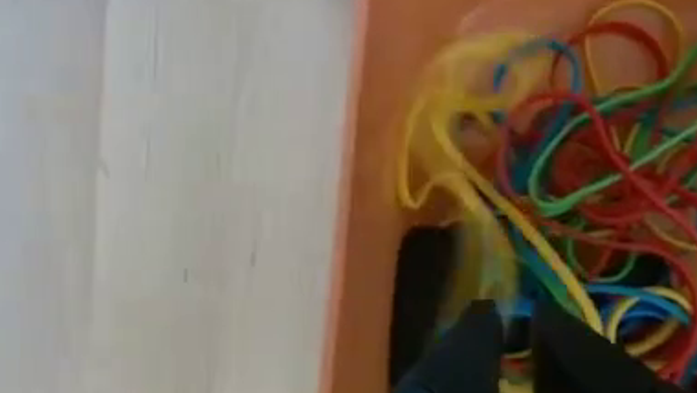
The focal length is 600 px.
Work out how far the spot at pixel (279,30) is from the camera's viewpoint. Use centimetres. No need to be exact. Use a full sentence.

The distance between the lens and the spot at pixel (279,30) is 21 cm.

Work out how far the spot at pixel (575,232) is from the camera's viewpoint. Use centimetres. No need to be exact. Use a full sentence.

The distance between the lens and the spot at pixel (575,232) is 16 cm.

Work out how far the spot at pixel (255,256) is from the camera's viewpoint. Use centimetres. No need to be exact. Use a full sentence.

The distance between the lens and the spot at pixel (255,256) is 21 cm.

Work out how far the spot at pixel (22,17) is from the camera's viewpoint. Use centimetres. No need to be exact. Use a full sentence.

The distance between the lens and the spot at pixel (22,17) is 22 cm.

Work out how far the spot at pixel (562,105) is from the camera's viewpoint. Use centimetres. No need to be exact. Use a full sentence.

The distance between the lens and the spot at pixel (562,105) is 18 cm.

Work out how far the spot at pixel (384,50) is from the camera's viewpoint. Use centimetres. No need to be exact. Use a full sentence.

The distance between the lens and the spot at pixel (384,50) is 14 cm.

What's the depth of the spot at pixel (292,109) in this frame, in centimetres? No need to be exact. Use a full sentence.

The spot at pixel (292,109) lies at roughly 21 cm from the camera.

